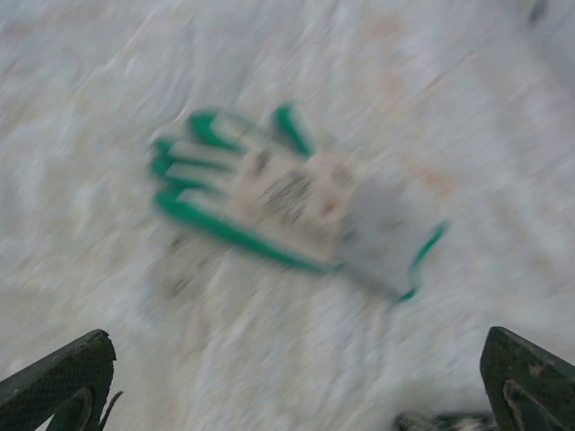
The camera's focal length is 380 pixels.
Prompt: Which is the closer of the two, pixel (427, 362) or pixel (254, 163)? Tell me briefly.
Response: Pixel (427, 362), it seems.

Prompt: Which is the closer of the two, the green-and-white fabric glove seen at (286, 206) or pixel (440, 89)? Tell me briefly.
Response: The green-and-white fabric glove seen at (286, 206), it seems.

Prompt: Which is the closer of the two, pixel (505, 364) or pixel (271, 203)? Tell me briefly.
Response: Pixel (505, 364), it seems.

